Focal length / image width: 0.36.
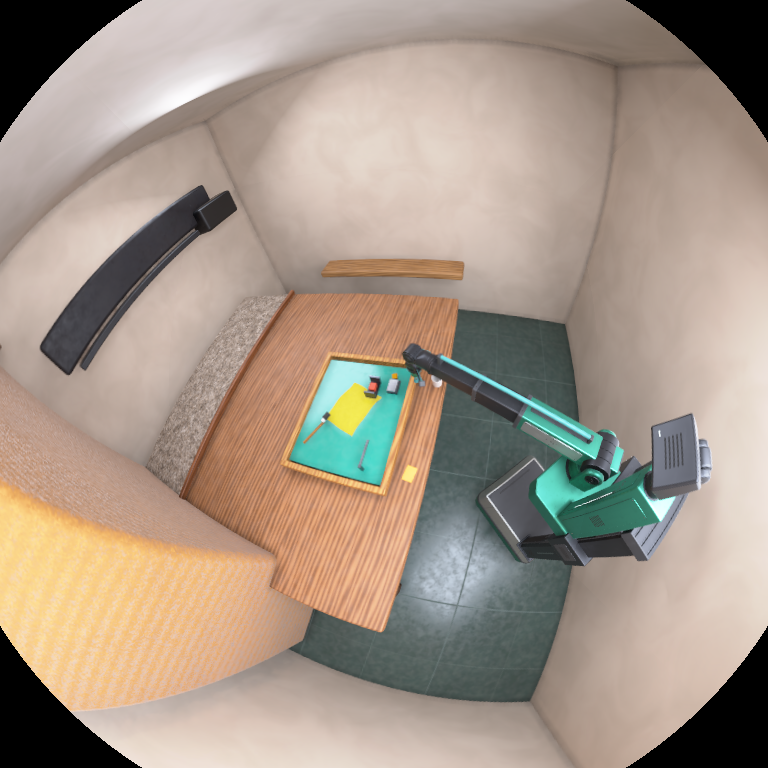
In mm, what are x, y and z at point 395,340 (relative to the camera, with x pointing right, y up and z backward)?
(68, 256, -1593)

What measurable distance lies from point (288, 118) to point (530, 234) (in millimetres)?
2130

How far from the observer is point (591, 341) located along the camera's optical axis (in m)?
1.691

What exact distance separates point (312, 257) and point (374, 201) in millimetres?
956

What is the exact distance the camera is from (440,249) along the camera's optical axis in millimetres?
2138

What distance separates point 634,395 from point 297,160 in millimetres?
2882

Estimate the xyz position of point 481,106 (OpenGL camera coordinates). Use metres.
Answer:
(0.626, 1.781, -1.021)

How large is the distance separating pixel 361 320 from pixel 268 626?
1882mm

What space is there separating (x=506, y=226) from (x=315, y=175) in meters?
1.606

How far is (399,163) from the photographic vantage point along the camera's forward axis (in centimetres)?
155.9

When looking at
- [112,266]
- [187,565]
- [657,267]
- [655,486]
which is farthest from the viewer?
[112,266]

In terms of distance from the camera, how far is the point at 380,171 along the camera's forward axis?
1.647 meters

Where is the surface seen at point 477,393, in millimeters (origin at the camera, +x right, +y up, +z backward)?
(318, -32, -894)

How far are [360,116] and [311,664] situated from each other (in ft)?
12.438

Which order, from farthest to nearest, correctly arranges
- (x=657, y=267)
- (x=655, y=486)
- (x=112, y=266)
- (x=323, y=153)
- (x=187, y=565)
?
(x=323, y=153)
(x=112, y=266)
(x=657, y=267)
(x=187, y=565)
(x=655, y=486)

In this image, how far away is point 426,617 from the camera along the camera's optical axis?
127.9cm

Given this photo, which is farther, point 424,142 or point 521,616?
point 424,142

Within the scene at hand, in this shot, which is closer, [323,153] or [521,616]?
[521,616]

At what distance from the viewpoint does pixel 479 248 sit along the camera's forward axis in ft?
6.595

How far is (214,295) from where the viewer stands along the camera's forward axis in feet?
6.886

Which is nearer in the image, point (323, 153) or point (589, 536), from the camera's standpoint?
point (589, 536)

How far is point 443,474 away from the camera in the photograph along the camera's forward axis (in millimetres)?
1810

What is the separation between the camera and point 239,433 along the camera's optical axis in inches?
56.13
